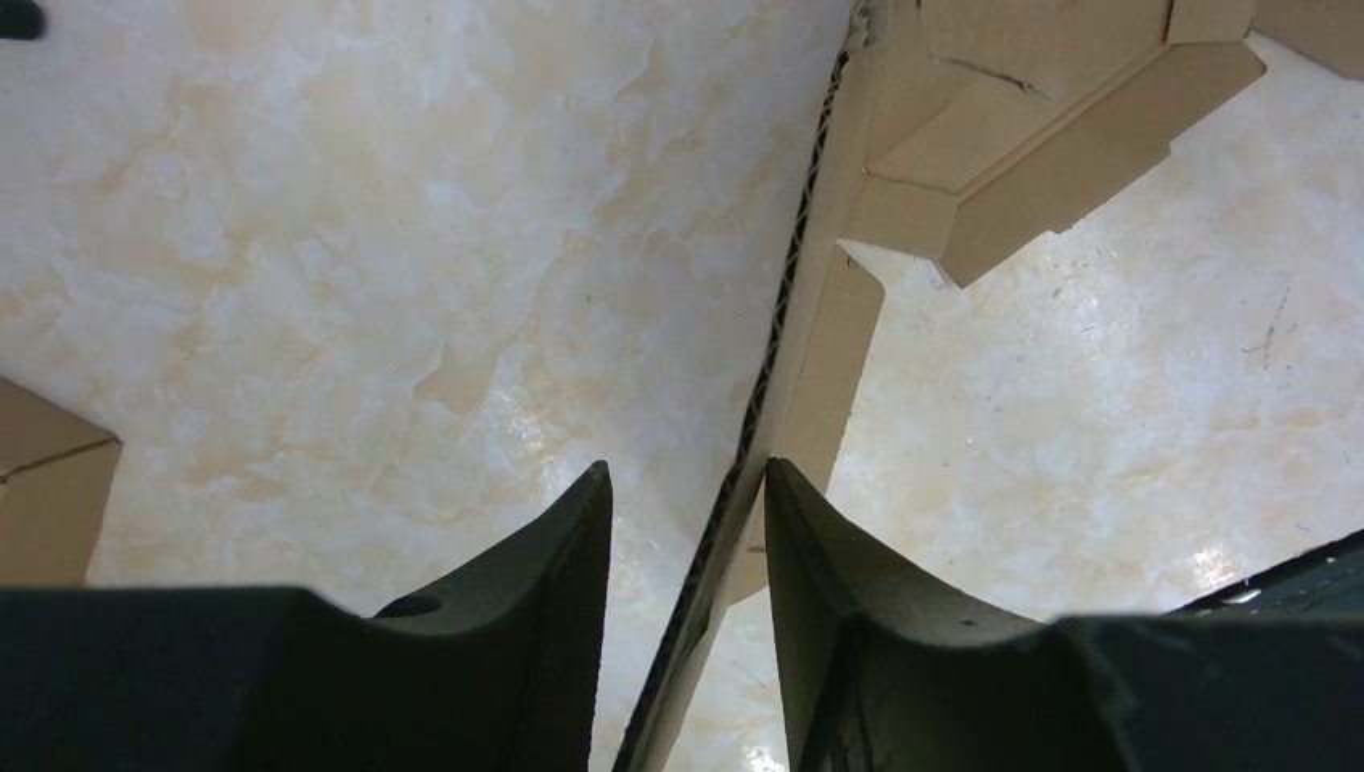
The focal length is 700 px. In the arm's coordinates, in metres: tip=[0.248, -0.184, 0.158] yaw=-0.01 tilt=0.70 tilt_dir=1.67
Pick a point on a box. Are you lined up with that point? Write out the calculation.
Box: at (1035, 95)
Going straight down, the gripper lands at: (723, 371)
Offset right in the picture ≈ 0.115 m
Offset up in the picture ≈ 0.107 m
Picture right, in the arm's axes = (cos(yaw), sin(yaw)) = (cos(-0.01), sin(-0.01)) = (1.000, -0.010)
Picture up, in the arm's axes = (-sin(yaw), cos(yaw)) = (0.010, 1.000)
Move = offset right × picture right + offset up × picture up = 0.115 × (1.000, -0.010) + 0.107 × (0.010, 1.000) = (0.116, 0.106) m
Goal = tip + move = (0.248, -0.184) + (0.116, 0.106) = (0.364, -0.078) m
Distance to move = √(0.116² + 0.106²) = 0.157 m
Lined up (within 0.02 m)? 0.157 ≥ 0.02, so no
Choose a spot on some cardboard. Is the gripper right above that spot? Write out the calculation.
Cardboard: at (58, 454)
Going straight down, the gripper lands at: (723, 371)
Offset right in the picture ≈ -0.283 m
Offset up in the picture ≈ -0.036 m
Picture right, in the arm's axes = (cos(yaw), sin(yaw)) = (cos(-0.01), sin(-0.01)) = (1.000, -0.010)
Picture up, in the arm's axes = (-sin(yaw), cos(yaw)) = (0.010, 1.000)
Move = offset right × picture right + offset up × picture up = -0.283 × (1.000, -0.010) + (-0.036) × (0.010, 1.000) = (-0.283, -0.033) m
Goal = tip + move = (0.248, -0.184) + (-0.283, -0.033) = (-0.035, -0.217) m
Distance to move = √((-0.283)² + (-0.033)²) = 0.285 m
Lined up (within 0.02 m)? 0.285 ≥ 0.02, so no
